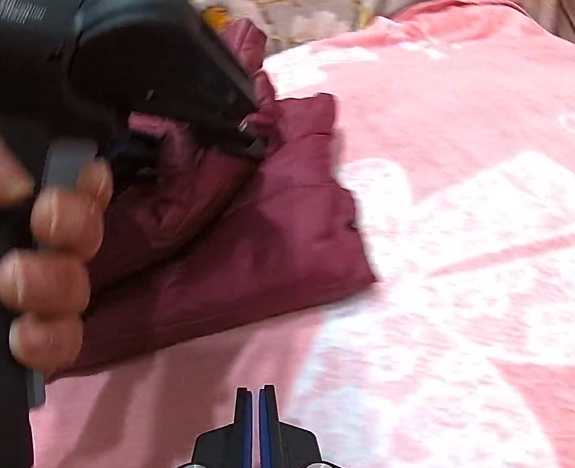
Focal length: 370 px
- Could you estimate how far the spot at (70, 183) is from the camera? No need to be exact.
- That's 0.10 metres.
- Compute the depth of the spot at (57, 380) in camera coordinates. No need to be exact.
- The spot at (57, 380) sits about 0.19 metres away.
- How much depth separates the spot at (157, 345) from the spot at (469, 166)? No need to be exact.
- 0.05 metres behind.
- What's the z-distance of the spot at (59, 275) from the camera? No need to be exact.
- About 0.08 metres.
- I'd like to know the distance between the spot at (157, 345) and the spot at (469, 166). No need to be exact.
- Just about 0.22 metres.
